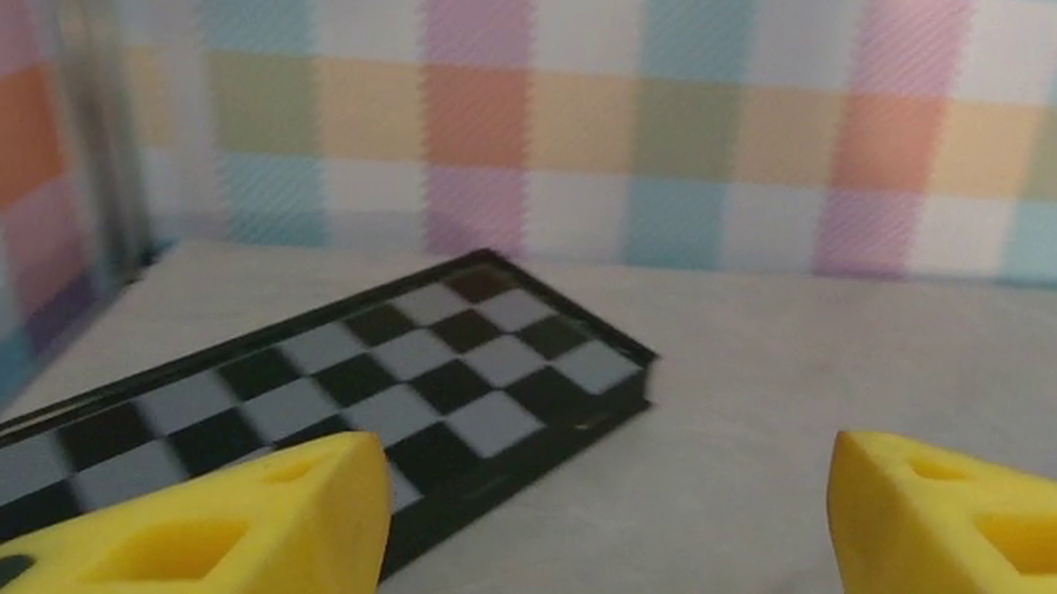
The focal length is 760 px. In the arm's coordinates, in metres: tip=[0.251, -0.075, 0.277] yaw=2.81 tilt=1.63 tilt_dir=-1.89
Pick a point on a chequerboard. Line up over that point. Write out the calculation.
Chequerboard: pixel (483, 378)
Spot straight below the gripper: below the picture
Offset right in the picture ≈ -0.052 m
Offset up in the picture ≈ 0.304 m
Picture right, in the arm's axes = (cos(yaw), sin(yaw)) = (cos(2.81), sin(2.81)) = (-0.946, 0.326)
Picture up, in the arm's axes = (-sin(yaw), cos(yaw)) = (-0.326, -0.946)
Move = offset right × picture right + offset up × picture up = -0.052 × (-0.946, 0.326) + 0.304 × (-0.326, -0.946) = (-0.050, -0.305) m
Target = tip + move = (0.251, -0.075) + (-0.050, -0.305) = (0.201, -0.380) m
Distance to move = √((-0.050)² + (-0.305)²) = 0.309 m
Lined up to begin with (within 0.02 m)? 0.309 ≥ 0.02, so no
